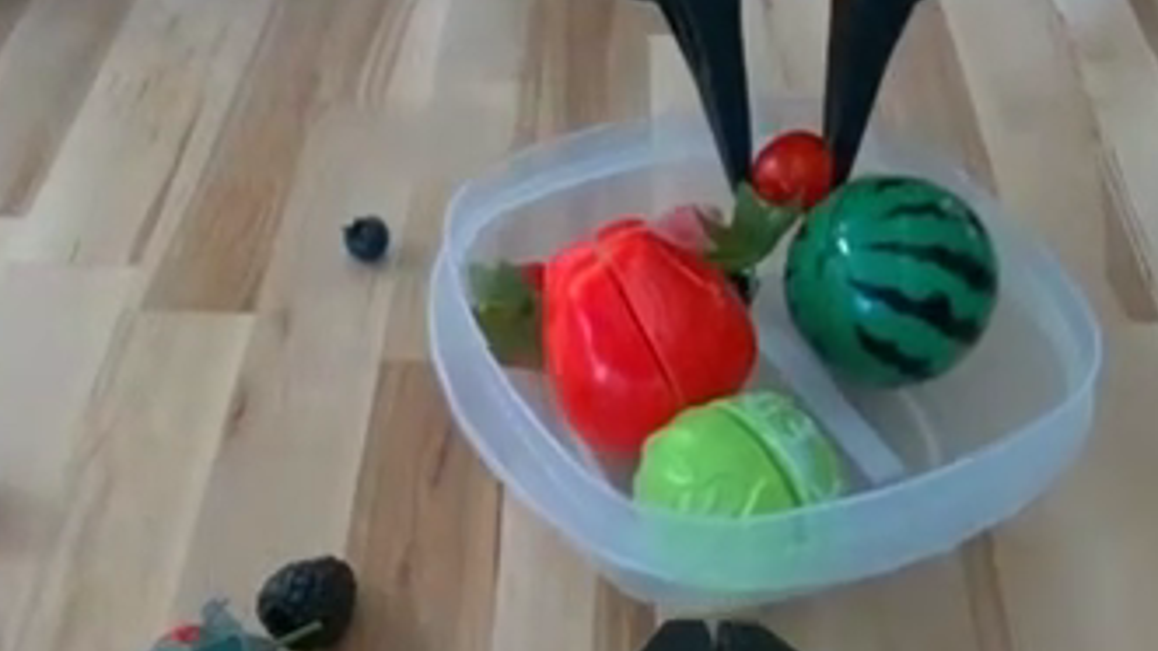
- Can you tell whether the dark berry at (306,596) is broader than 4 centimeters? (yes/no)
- No.
